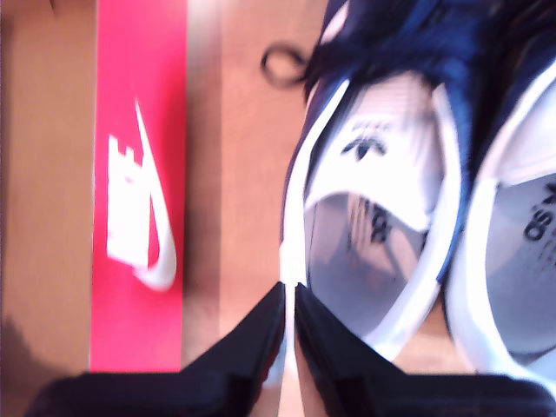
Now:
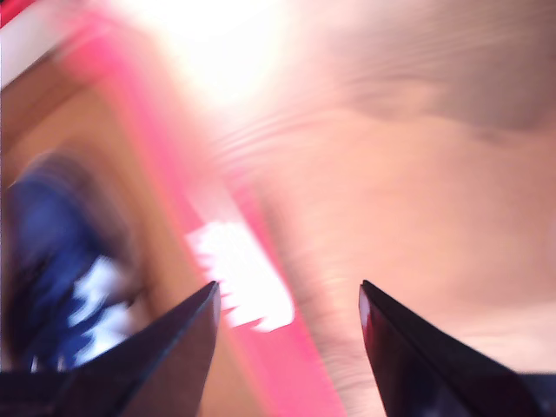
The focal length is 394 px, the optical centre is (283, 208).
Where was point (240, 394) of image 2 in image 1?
[77, 316]
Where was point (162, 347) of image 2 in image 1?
on the gripper
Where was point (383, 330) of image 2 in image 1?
on the gripper
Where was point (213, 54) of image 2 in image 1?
out of view
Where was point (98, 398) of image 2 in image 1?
on the gripper
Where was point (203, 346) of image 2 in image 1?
on the gripper
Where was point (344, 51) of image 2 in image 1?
out of view
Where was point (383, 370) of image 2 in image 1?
on the gripper
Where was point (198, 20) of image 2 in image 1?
out of view
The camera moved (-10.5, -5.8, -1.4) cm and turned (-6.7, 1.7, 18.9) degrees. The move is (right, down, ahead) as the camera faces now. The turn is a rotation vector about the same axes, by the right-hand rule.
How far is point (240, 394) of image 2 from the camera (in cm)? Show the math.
Match in image 1: (77, 316)
Lens distortion: small
Without the rotation = (77, 316) rotated by (6.7, -1.7, -18.9) degrees = (107, 331)
Disparity in x = 107 - 240 = -133 px
Pixels from centre = 107 - 283 = -176 px
Depth = (focal length * move right - pixels from centre * move ahead) / disparity = (394 * (-10.5) - (-176) * (-1.4)) / (-133) = (-4137 - 246.4) / (-133) = -4383.4 / (-133) = 33.0 cm
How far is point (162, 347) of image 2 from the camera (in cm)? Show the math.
Match in image 1: it moves with the camera, so can't triangulate
Depth by eye ≈ 8.7 cm
